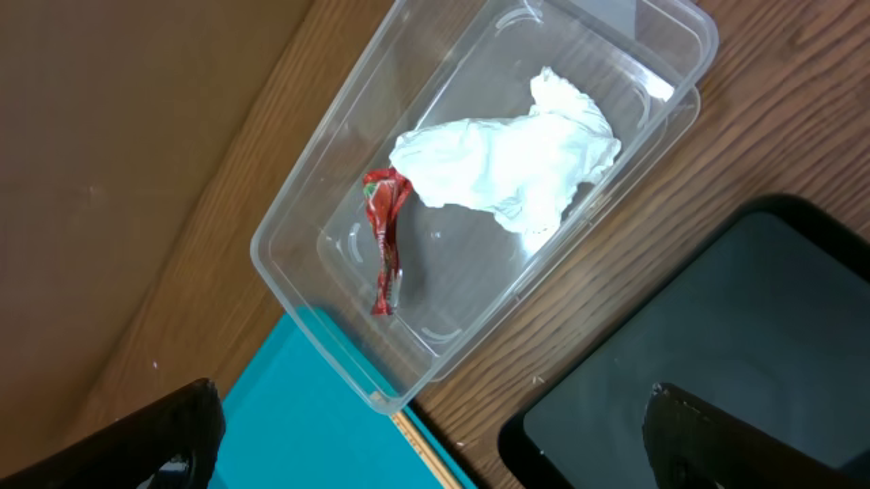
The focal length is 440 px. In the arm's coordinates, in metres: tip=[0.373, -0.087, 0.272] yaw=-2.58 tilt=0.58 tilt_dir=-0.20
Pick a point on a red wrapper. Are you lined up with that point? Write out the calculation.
Red wrapper: at (388, 188)
Spot straight below the gripper: (585, 273)
Offset right in the picture ≈ -0.167 m
Offset up in the picture ≈ 0.071 m
Picture right, in the arm's axes = (cos(yaw), sin(yaw)) = (cos(-2.58), sin(-2.58)) = (-0.846, -0.533)
Picture up, in the arm's axes = (-sin(yaw), cos(yaw)) = (0.533, -0.846)
Move = offset right · picture right + offset up · picture up = -0.167 · (-0.846, -0.533) + 0.071 · (0.533, -0.846) = (0.179, 0.029) m
Goal = tip + move = (0.373, -0.087) + (0.179, 0.029) = (0.552, -0.058) m
Distance to move = √(0.179² + 0.029²) = 0.181 m
Lined up (within 0.02 m)? 0.181 ≥ 0.02, so no
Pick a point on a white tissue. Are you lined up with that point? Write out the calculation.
White tissue: at (506, 167)
Spot straight below the gripper: (585, 273)
Offset right in the picture ≈ -0.054 m
Offset up in the picture ≈ 0.081 m
Picture right, in the arm's axes = (cos(yaw), sin(yaw)) = (cos(-2.58), sin(-2.58)) = (-0.846, -0.533)
Picture up, in the arm's axes = (-sin(yaw), cos(yaw)) = (0.533, -0.846)
Move = offset right · picture right + offset up · picture up = -0.054 · (-0.846, -0.533) + 0.081 · (0.533, -0.846) = (0.089, -0.040) m
Goal = tip + move = (0.373, -0.087) + (0.089, -0.040) = (0.462, -0.127) m
Distance to move = √(0.089² + (-0.040)²) = 0.098 m
Lined up (within 0.02 m)? 0.098 ≥ 0.02, so no
